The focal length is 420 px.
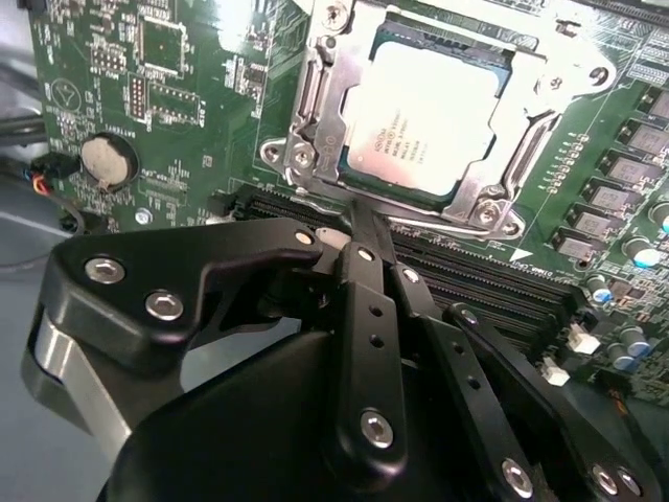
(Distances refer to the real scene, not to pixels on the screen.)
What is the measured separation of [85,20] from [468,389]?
0.561 ft

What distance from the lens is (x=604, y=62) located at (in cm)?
12.3

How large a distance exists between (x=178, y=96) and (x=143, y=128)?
22mm

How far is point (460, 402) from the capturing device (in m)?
0.08

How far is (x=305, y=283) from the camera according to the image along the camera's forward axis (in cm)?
11.3

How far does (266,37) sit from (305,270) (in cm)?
8.2

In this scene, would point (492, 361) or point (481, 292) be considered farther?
point (481, 292)

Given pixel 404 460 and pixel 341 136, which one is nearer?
pixel 404 460

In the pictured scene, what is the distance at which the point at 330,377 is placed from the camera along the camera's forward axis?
7.7 centimetres

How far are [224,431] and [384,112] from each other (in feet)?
0.36

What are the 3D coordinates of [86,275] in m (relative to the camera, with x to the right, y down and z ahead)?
(-0.042, 0.005, 0.070)

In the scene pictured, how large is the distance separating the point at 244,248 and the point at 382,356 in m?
0.04

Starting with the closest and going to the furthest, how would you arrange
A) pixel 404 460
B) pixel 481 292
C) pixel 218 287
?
pixel 404 460 → pixel 218 287 → pixel 481 292

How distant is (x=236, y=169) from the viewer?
0.17 meters

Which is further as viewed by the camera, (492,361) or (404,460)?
(492,361)

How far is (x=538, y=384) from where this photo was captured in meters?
0.10

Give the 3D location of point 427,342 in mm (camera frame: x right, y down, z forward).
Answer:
(22, 22, 98)

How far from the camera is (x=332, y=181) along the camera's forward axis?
0.503 feet

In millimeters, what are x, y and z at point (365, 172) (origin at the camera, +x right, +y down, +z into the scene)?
(12, -27, 148)

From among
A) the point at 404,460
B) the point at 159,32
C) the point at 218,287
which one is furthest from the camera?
the point at 159,32

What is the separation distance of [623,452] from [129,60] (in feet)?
0.80

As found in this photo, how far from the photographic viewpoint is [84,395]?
0.07 meters

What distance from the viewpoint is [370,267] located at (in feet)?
0.39
